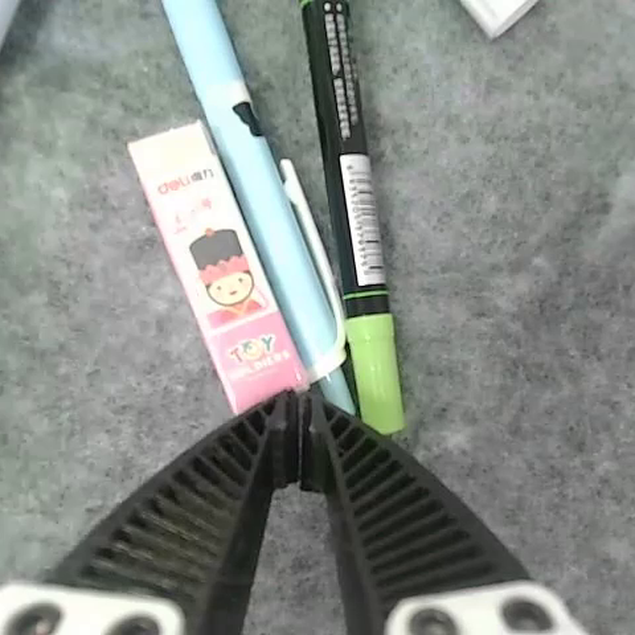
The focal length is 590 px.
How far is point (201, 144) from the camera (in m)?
0.122
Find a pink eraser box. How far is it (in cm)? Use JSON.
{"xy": [216, 281], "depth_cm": 12.0}
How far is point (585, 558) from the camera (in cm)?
13.9
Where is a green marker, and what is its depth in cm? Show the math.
Location: (353, 232)
Opposite edges: (330, 219), (378, 213)
Apparent span = sqrt((378 - 330)^2 + (219 - 213)^2) = 48 px
Physical span: about 1.0 cm
Depth = focal length * physical span / apparent span = 590 * 1.0 / 48 = 12.3 cm
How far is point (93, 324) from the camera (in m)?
0.131
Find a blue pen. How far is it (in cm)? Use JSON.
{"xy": [257, 185], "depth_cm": 12.8}
